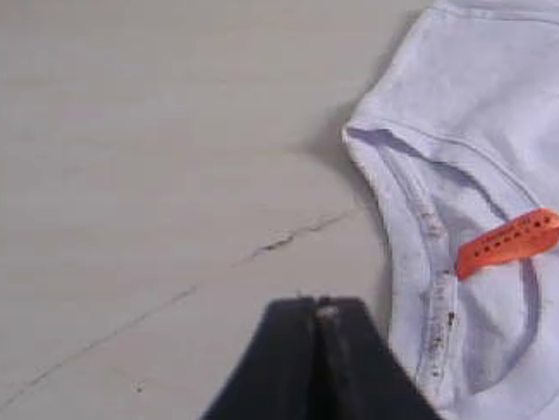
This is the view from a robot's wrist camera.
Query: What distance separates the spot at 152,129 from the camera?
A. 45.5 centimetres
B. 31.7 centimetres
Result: A
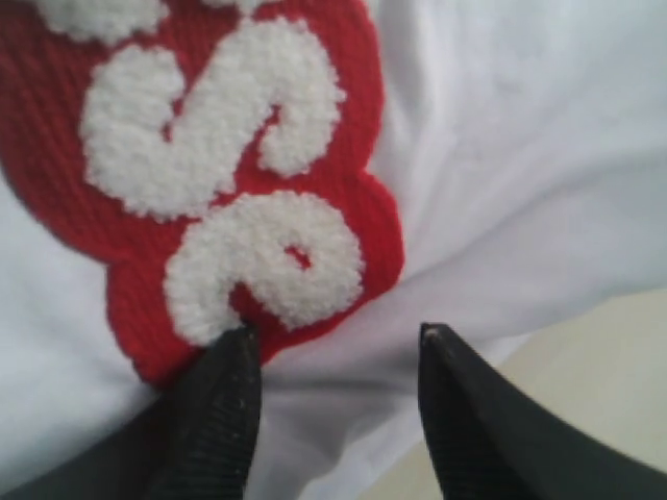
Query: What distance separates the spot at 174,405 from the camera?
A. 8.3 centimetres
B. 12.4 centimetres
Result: A
